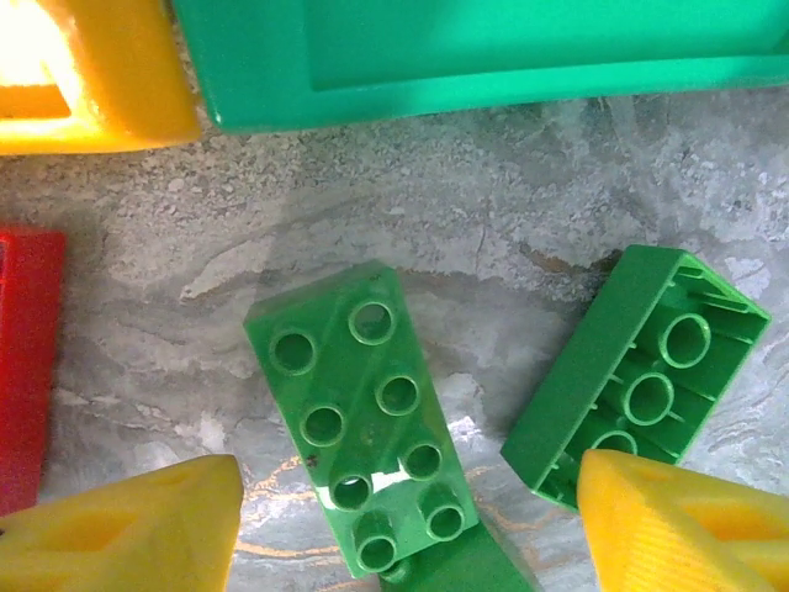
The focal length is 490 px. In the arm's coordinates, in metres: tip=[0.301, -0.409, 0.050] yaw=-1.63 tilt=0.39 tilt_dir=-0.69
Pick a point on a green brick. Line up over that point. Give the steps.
Green brick: pixel (364, 433)
Spot straight below the gripper: (397, 457)
Offset right in the image ≈ -0.006 m
Offset up in the image ≈ 0.006 m
Image right, in the arm's axes = (cos(yaw), sin(yaw)) = (cos(-1.63), sin(-1.63)) = (-0.059, -0.998)
Image up, in the arm's axes = (-sin(yaw), cos(yaw)) = (0.998, -0.059)
Move = offset right * image right + offset up * image up = -0.006 * (-0.059, -0.998) + 0.006 * (0.998, -0.059) = (0.006, 0.006) m
Target = tip + move = (0.301, -0.409) + (0.006, 0.006) = (0.307, -0.403) m
Length of the move = sqrt(0.006^2 + 0.006^2) = 0.008 m
Lined up before moving (within 0.02 m)? 0.008 < 0.02, so yes
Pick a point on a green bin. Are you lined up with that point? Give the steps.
Green bin: pixel (493, 49)
Spot straight below the gripper: (397, 457)
Offset right in the image ≈ 0.013 m
Offset up in the image ≈ 0.075 m
Image right, in the arm's axes = (cos(yaw), sin(yaw)) = (cos(-1.63), sin(-1.63)) = (-0.059, -0.998)
Image up, in the arm's axes = (-sin(yaw), cos(yaw)) = (0.998, -0.059)
Move = offset right * image right + offset up * image up = 0.013 * (-0.059, -0.998) + 0.075 * (0.998, -0.059) = (0.074, -0.017) m
Target = tip + move = (0.301, -0.409) + (0.074, -0.017) = (0.375, -0.426) m
Length of the move = sqrt(0.074^2 + (-0.017)^2) = 0.076 m
Lined up (within 0.02 m)? 0.076 >= 0.02, so no
